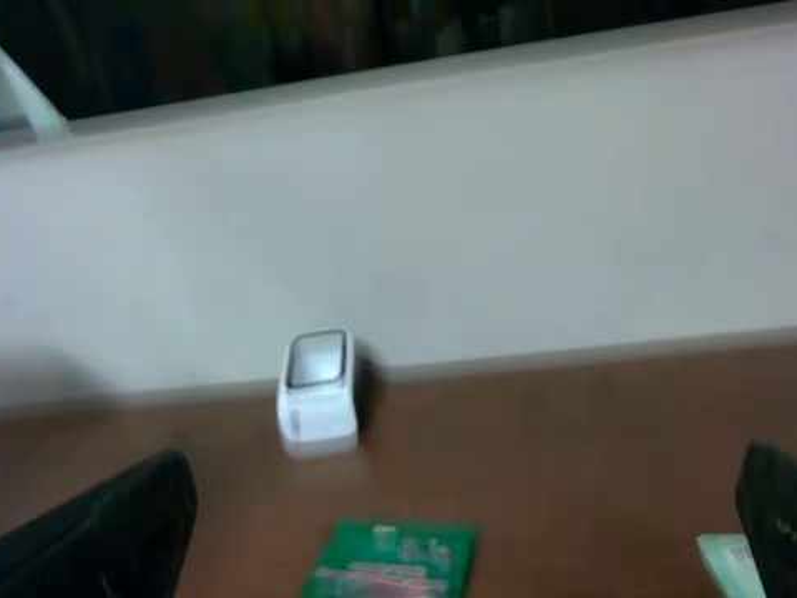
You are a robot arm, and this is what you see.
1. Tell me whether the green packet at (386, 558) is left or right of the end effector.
left
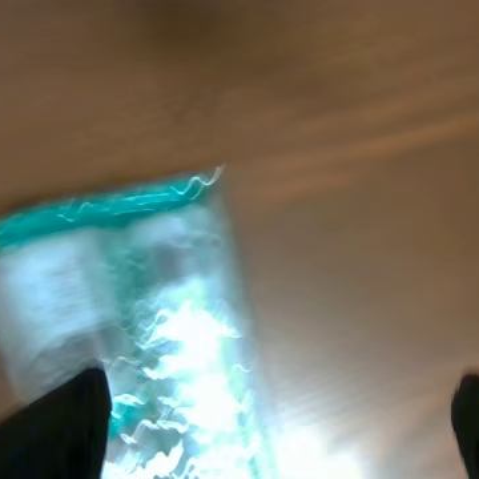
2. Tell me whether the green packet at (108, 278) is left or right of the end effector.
left
